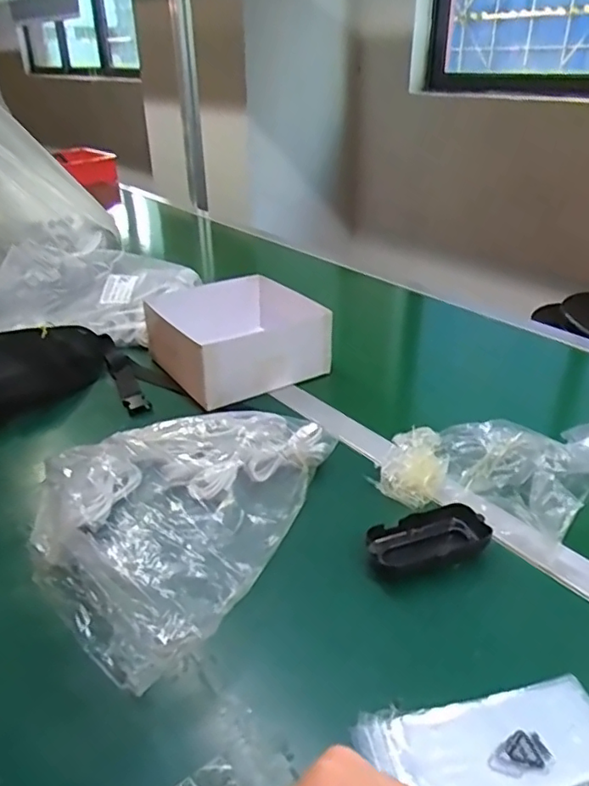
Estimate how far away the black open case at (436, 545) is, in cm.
53.9
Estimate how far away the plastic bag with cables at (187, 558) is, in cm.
54.2
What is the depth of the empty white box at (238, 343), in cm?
85.3
